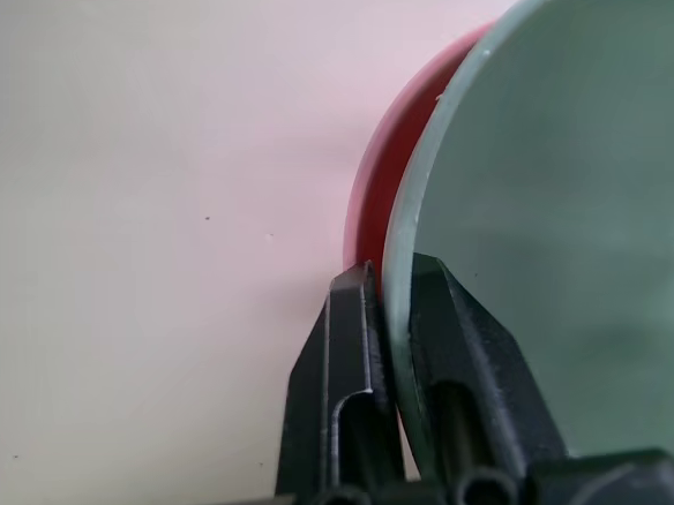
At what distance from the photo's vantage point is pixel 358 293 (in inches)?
3.03

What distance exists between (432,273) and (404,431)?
0.086 feet

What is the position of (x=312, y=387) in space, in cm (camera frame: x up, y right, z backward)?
(-2.0, -0.4, -6.6)

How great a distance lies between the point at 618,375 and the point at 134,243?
0.548 ft

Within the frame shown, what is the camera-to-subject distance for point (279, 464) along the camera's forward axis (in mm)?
60

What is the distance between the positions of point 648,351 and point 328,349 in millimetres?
113

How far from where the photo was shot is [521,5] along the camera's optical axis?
0.071m

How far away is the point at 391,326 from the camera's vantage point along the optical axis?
0.073 m

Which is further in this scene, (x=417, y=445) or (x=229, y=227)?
(x=229, y=227)

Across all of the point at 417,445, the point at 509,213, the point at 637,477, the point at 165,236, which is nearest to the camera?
the point at 637,477

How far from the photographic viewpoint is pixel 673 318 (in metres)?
0.130

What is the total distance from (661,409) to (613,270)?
0.048m

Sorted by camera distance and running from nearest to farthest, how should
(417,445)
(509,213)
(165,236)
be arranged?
(417,445) → (509,213) → (165,236)

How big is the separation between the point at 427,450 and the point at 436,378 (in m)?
0.013

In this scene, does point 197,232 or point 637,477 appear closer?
point 637,477

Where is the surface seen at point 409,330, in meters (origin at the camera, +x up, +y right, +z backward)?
(-0.012, 0.011, -0.072)

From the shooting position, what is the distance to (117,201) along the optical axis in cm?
17.0

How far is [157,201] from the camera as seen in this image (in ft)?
0.563

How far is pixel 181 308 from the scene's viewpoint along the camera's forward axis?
0.550ft

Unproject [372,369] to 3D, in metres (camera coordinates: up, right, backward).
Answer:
(-0.017, 0.005, -0.066)

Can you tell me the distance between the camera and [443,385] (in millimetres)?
62

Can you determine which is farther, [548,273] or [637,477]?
[548,273]
